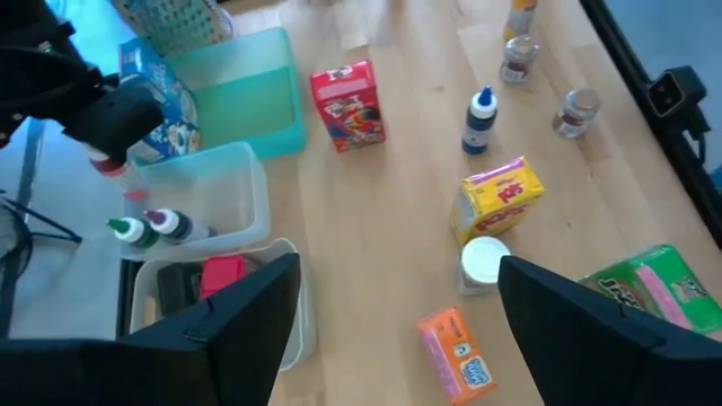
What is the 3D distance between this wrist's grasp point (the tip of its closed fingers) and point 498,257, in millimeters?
257

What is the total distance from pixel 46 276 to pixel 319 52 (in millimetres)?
1651

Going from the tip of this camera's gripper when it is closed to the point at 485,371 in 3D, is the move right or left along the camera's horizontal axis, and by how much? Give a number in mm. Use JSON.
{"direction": "right", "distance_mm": 88}

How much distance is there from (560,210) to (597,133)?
0.123m

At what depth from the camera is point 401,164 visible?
1.663ft

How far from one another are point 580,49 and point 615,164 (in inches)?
7.38

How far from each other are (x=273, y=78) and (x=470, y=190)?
40.4 centimetres

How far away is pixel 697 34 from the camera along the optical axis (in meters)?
1.361

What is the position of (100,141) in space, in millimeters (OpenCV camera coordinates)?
(-218, -54, 299)

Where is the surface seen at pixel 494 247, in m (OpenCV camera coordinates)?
(0.122, 0.038, 0.342)

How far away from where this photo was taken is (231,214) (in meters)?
0.519

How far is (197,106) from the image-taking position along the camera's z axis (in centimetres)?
60.1

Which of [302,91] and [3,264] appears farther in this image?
[3,264]

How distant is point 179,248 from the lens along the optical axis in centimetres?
44.1

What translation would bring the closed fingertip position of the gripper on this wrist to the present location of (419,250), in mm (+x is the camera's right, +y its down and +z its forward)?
(59, 37, 352)

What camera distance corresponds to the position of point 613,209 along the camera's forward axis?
44.2cm

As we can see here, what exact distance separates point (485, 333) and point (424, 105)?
0.320m

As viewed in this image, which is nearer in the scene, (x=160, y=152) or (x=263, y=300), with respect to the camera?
(x=263, y=300)

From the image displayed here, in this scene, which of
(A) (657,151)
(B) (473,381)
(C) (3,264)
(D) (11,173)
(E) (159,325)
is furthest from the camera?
(D) (11,173)

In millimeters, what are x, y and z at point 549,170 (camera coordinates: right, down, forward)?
(240, -47, 470)

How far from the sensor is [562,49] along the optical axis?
0.531 metres

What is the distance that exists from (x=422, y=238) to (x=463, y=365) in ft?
0.629

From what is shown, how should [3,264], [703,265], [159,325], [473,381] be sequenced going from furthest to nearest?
1. [3,264]
2. [703,265]
3. [473,381]
4. [159,325]

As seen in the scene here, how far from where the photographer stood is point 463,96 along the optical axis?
0.529 m

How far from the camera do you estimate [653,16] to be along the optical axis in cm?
142.1

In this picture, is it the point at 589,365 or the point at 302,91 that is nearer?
the point at 589,365

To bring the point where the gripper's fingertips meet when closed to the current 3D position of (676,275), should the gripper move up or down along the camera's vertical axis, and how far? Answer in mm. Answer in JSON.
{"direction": "down", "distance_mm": 37}
